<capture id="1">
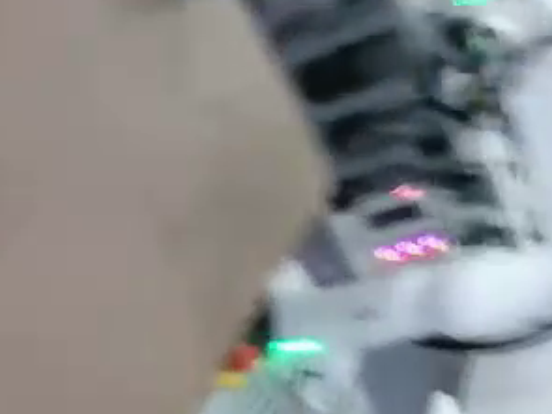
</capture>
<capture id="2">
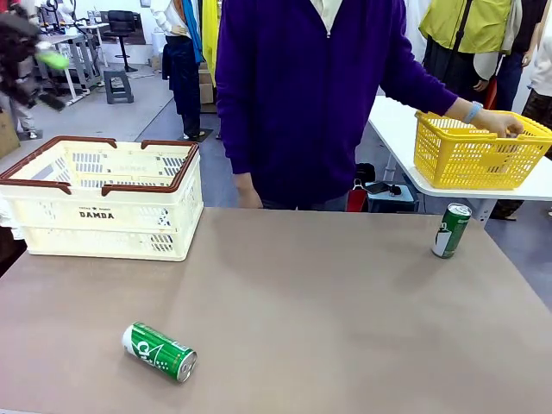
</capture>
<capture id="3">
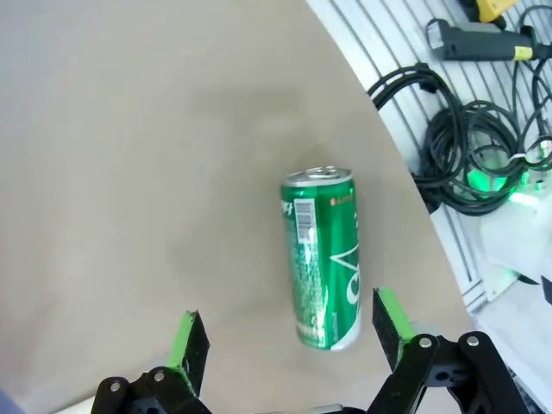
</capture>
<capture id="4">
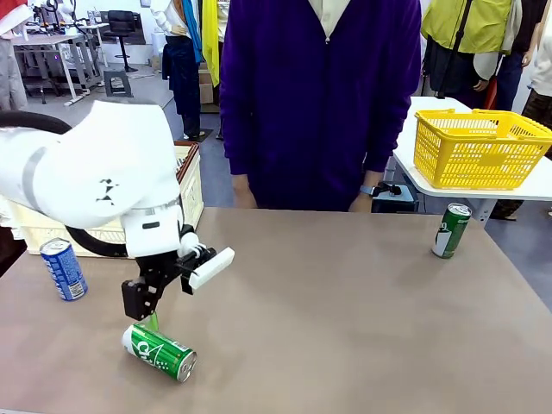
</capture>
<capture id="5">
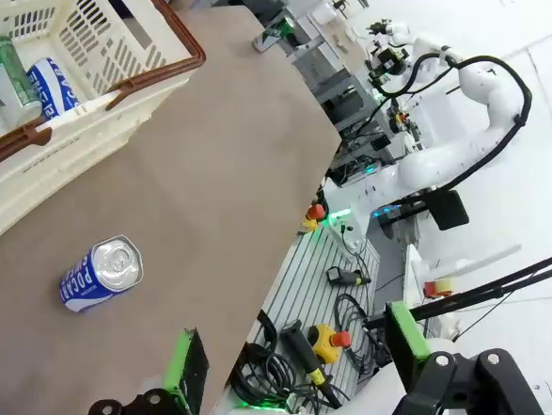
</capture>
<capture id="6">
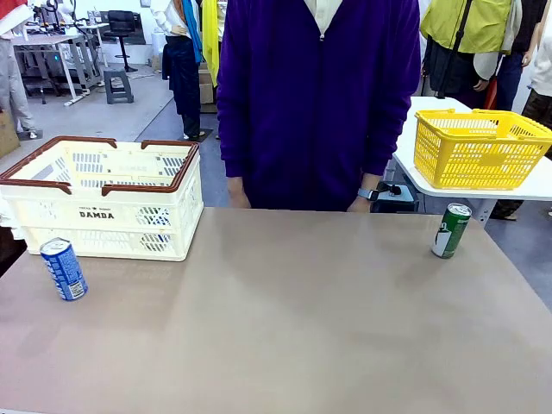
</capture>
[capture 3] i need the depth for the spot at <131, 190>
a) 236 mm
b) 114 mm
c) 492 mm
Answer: a)
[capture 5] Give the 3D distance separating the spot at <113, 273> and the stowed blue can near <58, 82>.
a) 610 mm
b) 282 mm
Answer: b)
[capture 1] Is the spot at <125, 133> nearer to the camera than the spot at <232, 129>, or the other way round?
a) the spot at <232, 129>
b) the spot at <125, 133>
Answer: b)
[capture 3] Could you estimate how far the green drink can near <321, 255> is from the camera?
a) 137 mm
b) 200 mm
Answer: b)
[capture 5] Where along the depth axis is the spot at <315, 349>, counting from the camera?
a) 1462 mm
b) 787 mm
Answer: b)
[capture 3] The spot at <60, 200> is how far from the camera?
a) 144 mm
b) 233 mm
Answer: b)
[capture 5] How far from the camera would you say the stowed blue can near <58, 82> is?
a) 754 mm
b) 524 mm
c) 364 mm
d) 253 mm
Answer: c)
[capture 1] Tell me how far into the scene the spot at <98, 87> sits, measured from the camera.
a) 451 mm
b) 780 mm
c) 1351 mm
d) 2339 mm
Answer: b)
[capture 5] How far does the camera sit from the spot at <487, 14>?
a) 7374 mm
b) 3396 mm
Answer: b)
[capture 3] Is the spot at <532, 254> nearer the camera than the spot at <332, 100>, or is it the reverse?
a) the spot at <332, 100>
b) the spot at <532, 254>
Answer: a)
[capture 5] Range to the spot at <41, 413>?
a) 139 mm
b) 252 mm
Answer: b)
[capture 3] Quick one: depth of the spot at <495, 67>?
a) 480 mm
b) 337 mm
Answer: b)
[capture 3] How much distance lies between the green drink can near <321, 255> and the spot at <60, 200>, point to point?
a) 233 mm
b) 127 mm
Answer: a)
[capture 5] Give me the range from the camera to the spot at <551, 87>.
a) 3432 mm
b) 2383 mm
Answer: a)
